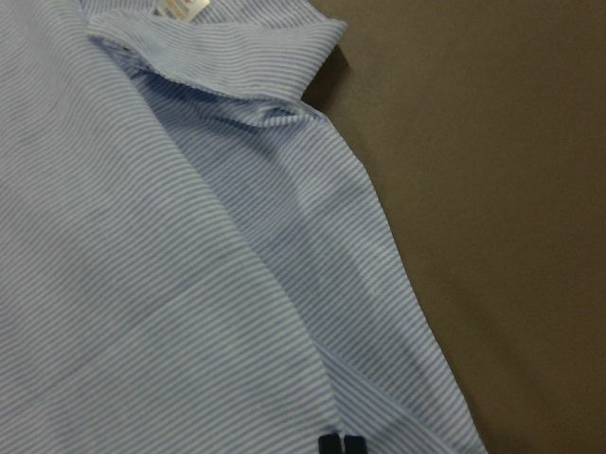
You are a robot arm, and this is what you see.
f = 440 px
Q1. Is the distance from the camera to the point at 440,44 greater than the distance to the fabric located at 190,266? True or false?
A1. True.

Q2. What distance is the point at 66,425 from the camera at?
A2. 17.3 cm.

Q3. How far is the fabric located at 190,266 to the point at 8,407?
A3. 10.2 cm.

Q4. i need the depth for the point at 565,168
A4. 18.9 cm.

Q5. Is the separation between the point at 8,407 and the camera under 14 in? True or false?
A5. True.

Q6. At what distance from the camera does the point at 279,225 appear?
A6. 19.5 cm.

